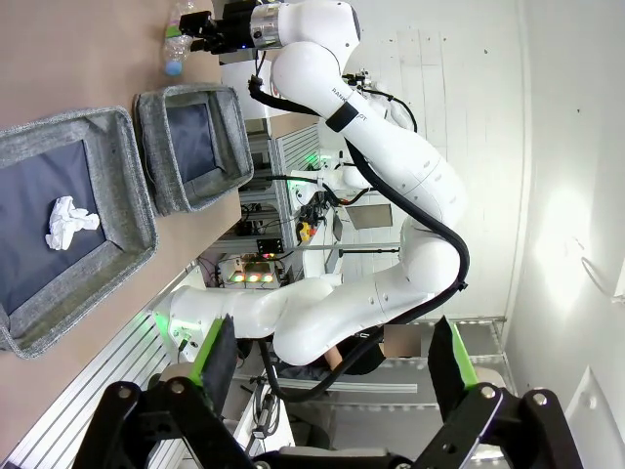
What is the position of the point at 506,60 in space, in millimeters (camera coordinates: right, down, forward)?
(1657, -1575, 2517)

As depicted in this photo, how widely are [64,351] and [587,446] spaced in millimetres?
2785

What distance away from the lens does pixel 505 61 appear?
2.526 metres

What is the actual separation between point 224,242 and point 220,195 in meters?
1.443

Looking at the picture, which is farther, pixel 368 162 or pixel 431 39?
pixel 431 39

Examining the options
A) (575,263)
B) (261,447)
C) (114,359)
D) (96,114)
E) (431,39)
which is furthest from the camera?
(431,39)

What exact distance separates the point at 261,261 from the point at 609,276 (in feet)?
7.679

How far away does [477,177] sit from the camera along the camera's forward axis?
9.956 feet

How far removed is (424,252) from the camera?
0.556m

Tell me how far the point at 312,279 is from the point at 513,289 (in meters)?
3.258

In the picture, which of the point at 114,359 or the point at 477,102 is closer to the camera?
the point at 114,359

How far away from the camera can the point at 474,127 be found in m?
2.860

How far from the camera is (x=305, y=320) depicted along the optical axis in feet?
2.329

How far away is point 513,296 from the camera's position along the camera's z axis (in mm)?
3375

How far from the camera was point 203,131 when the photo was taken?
738 millimetres

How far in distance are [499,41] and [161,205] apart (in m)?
3.147

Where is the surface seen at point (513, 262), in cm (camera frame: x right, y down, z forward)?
(201.9, 23.1, 327.0)

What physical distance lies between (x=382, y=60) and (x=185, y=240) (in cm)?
282.7

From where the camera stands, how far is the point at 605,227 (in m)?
1.614

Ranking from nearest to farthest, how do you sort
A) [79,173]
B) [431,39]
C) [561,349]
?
[79,173]
[561,349]
[431,39]

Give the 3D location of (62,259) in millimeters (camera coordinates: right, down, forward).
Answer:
(-336, 26, 381)

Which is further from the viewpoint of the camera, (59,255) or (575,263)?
(575,263)

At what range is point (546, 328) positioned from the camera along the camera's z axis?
253.8 cm
